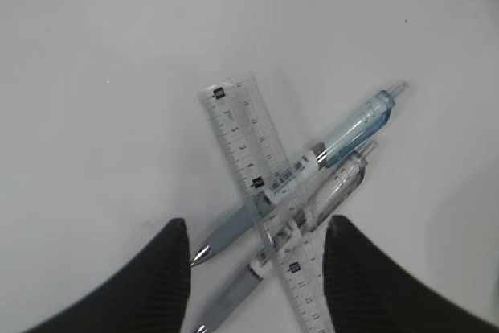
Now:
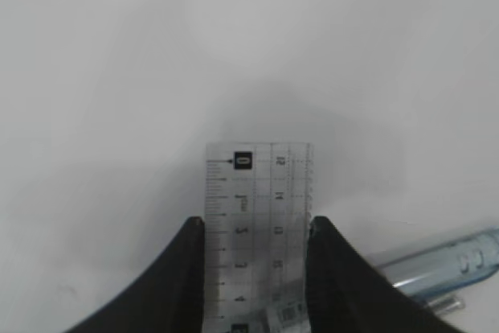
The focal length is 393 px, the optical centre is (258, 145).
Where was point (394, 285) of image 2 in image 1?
[331, 145]
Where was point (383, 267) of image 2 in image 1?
[323, 140]
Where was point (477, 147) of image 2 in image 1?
[346, 50]
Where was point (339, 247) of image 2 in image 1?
on the gripper
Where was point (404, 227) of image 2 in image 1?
[325, 112]
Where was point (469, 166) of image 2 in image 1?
[347, 63]
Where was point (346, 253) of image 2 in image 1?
on the gripper
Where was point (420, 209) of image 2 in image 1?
[330, 98]
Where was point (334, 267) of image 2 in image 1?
on the gripper
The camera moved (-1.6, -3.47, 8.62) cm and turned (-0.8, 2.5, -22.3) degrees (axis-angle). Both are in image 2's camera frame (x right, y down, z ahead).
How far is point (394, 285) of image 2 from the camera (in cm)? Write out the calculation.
Same point in image 1: (331, 145)
Lens distortion: small
Without the rotation = (331, 145) rotated by (0.8, -2.5, 22.3) degrees = (309, 164)
Shift in y = 164 − 285 = -121 px
Pixels from centre = 164 − 145 = 19 px
Depth = (focal length × move down − pixels from centre × move ahead) / shift = (393 × (-3.47) − 19 × 8.62) / (-121) = (-1363.71 − 163.78) / (-121) = -1527.49 / (-121) = 12.6 cm
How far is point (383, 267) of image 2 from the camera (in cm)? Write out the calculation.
Same point in image 1: (323, 140)
Lens distortion: small
Without the rotation = (323, 140) rotated by (0.8, -2.5, 22.3) degrees = (304, 156)
Shift in y = 156 − 267 = -111 px
Pixels from centre = 156 − 145 = 11 px
Depth = (focal length × move down − pixels from centre × move ahead) / shift = (393 × (-3.47) − 11 × 8.62) / (-111) = (-1363.71 − 94.82) / (-111) = -1458.53 / (-111) = 13.1 cm
